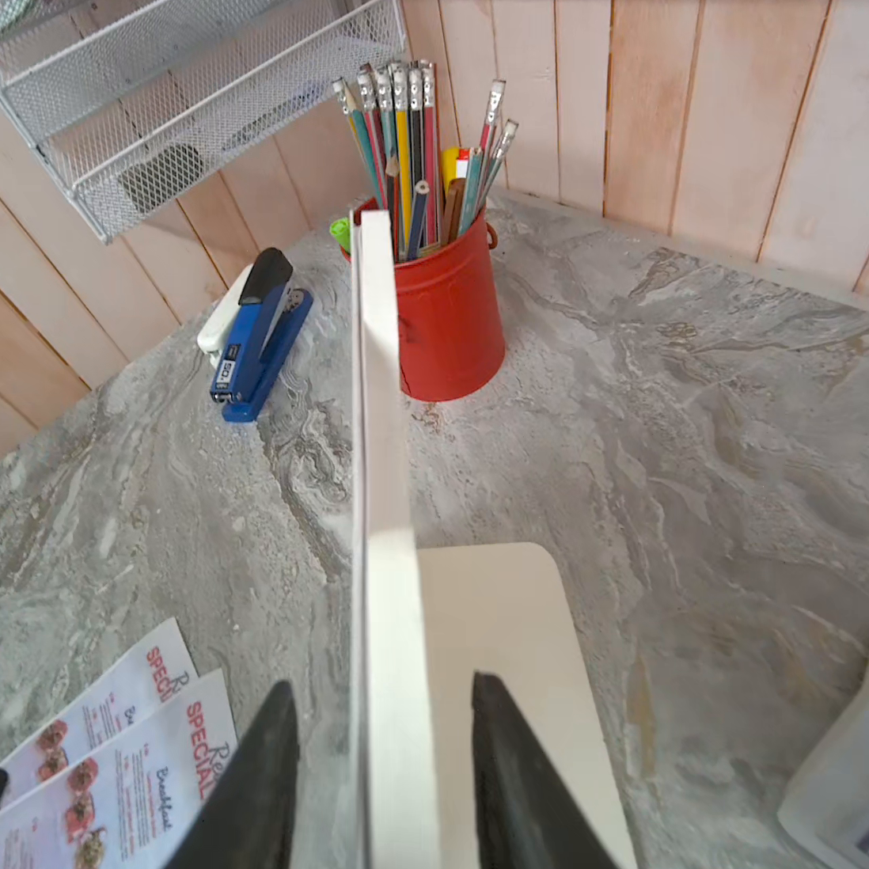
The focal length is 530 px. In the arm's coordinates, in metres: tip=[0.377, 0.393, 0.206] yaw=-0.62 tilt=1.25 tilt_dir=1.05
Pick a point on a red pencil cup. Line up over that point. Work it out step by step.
Red pencil cup: pixel (447, 325)
Where the gripper would land: (394, 709)
Gap right in the picture ~ 0.001 m
Gap up in the picture ~ 0.249 m
Picture right, in the arm's axes = (cos(yaw), sin(yaw)) = (cos(-0.62), sin(-0.62)) = (0.814, -0.581)
Picture up, in the arm's axes = (-sin(yaw), cos(yaw)) = (0.581, 0.814)
Move = gap right * picture right + gap up * picture up = 0.001 * (0.814, -0.581) + 0.249 * (0.581, 0.814) = (0.145, 0.202) m
New position = tip + move = (0.377, 0.393) + (0.145, 0.202) = (0.522, 0.595) m
Distance to move = sqrt(0.145**2 + 0.202**2) = 0.249 m
Lined up before moving (within 0.02 m)? 0.249 >= 0.02, so no
